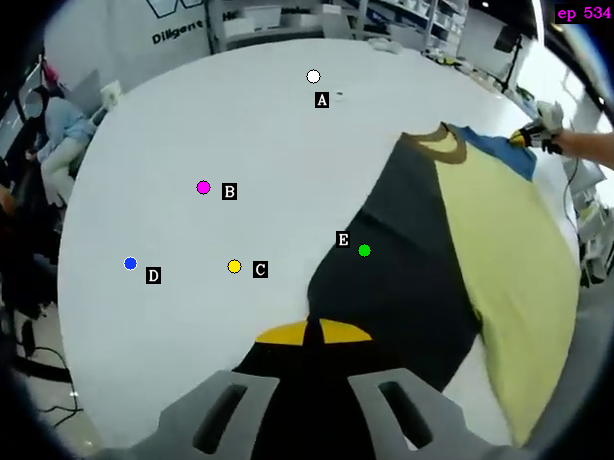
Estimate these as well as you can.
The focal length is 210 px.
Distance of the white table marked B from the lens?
175 millimeters
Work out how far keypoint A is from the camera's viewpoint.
324 millimeters
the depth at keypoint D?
134 millimeters
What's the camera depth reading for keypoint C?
140 millimeters
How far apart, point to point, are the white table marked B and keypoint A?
313 millimeters
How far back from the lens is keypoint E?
148 millimeters
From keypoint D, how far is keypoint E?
197 millimeters
